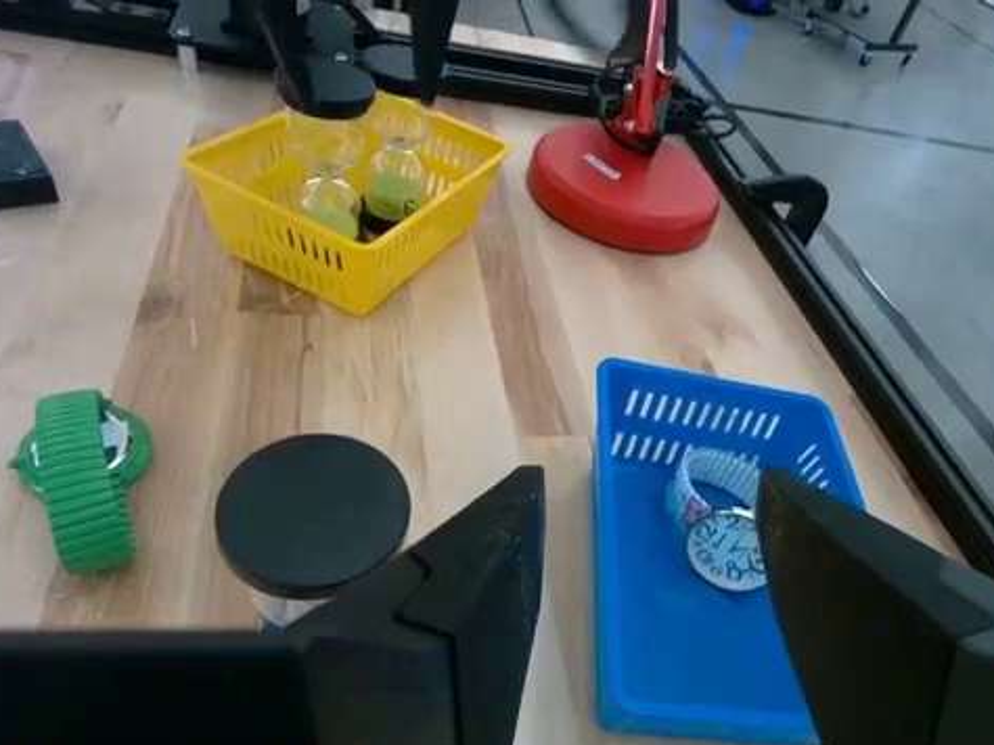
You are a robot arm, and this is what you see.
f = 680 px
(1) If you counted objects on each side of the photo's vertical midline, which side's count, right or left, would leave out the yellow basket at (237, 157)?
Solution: Right
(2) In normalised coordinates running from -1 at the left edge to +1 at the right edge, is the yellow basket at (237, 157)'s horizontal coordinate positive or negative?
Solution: Negative
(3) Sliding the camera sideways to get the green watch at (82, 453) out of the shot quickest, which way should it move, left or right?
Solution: Right
